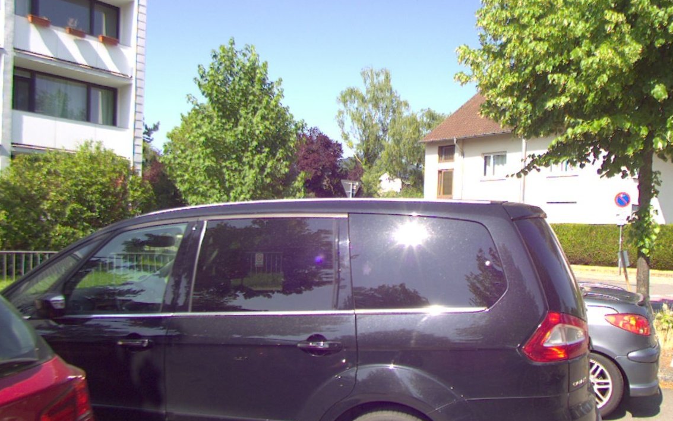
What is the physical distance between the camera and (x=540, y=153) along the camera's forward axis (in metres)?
8.41

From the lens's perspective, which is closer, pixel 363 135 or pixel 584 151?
pixel 584 151

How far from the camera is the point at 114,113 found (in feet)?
68.8

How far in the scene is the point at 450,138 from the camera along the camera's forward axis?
3541 centimetres

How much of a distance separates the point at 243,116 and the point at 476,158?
69.2ft

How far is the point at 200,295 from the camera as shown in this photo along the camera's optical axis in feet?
10.7

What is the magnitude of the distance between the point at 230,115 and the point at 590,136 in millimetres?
11441

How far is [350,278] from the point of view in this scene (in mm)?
3015

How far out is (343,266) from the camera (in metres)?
3.08

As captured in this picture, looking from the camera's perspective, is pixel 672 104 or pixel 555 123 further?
pixel 555 123

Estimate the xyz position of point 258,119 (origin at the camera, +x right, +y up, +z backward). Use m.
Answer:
(-2.11, 2.37, -16.27)

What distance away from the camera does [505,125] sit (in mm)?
8593

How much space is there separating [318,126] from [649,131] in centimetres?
4364

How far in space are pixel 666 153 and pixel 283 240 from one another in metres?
6.87

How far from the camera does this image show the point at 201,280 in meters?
3.36

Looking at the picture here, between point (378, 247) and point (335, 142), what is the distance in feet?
152

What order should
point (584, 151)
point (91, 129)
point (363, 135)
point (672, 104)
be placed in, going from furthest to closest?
1. point (363, 135)
2. point (91, 129)
3. point (584, 151)
4. point (672, 104)

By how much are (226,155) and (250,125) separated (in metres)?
1.51

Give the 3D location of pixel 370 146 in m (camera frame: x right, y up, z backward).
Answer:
(3.19, 5.65, -54.76)

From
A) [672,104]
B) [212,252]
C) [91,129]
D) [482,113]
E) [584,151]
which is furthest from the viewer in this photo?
[91,129]

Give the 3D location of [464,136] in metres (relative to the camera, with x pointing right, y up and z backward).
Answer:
(7.57, 4.16, -34.51)

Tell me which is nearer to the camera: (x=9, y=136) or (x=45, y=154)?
(x=45, y=154)

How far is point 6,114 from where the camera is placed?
17.5 meters
